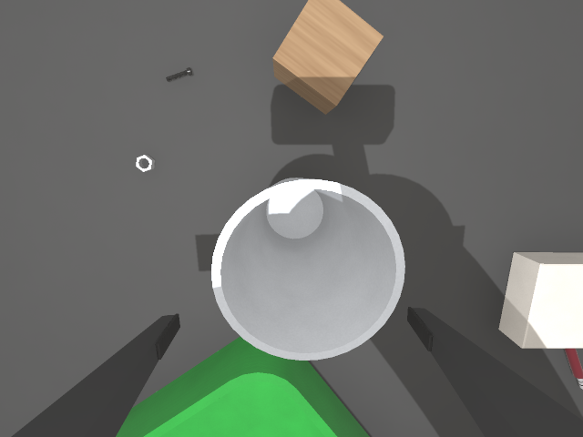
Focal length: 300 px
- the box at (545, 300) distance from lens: 0.21 metres
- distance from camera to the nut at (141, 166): 0.20 metres
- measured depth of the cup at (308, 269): 0.17 metres
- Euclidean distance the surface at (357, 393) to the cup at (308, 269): 0.15 metres
